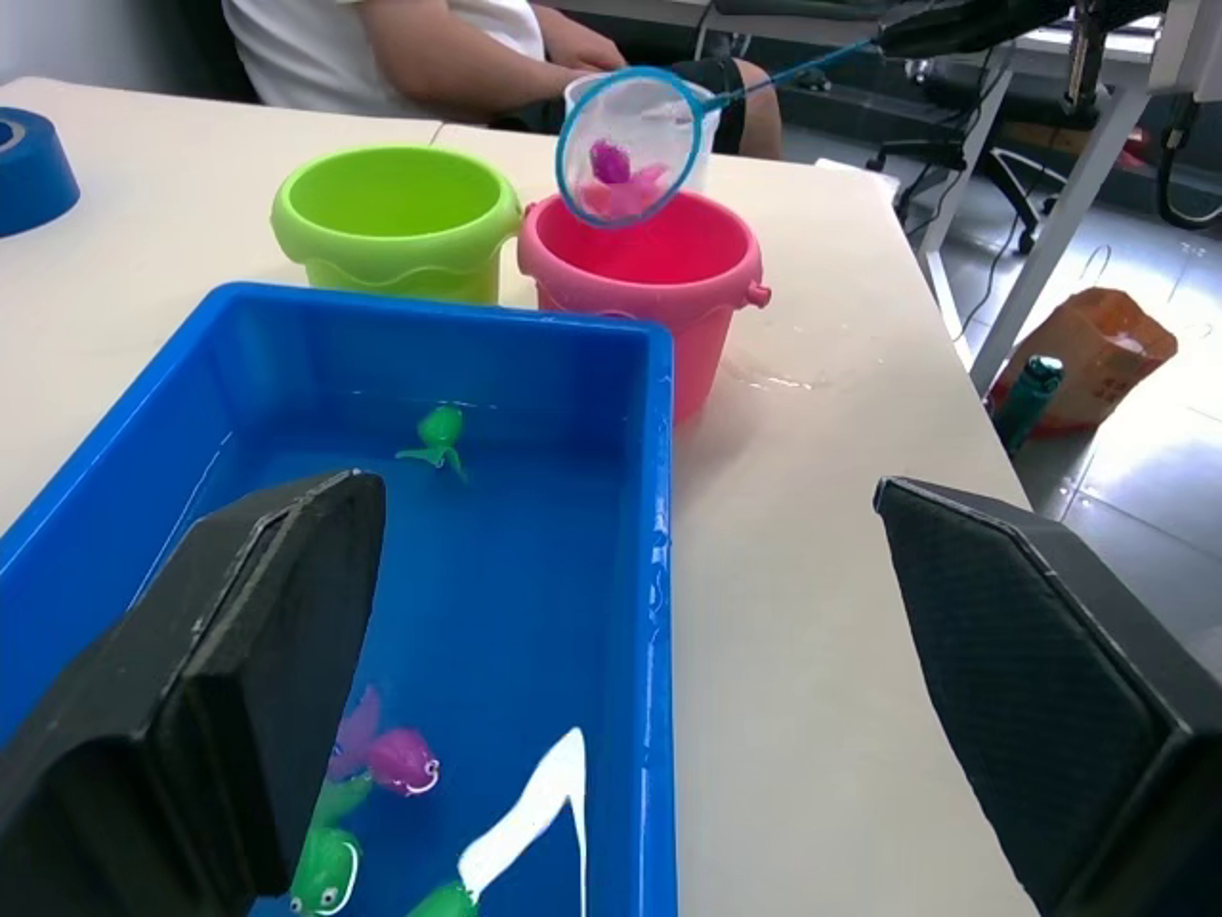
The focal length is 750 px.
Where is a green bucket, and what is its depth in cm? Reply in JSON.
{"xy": [405, 220], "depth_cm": 41.3}
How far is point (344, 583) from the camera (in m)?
0.085
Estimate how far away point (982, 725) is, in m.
0.078
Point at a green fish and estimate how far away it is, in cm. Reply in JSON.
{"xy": [440, 430], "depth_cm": 33.1}
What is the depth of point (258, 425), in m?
0.330
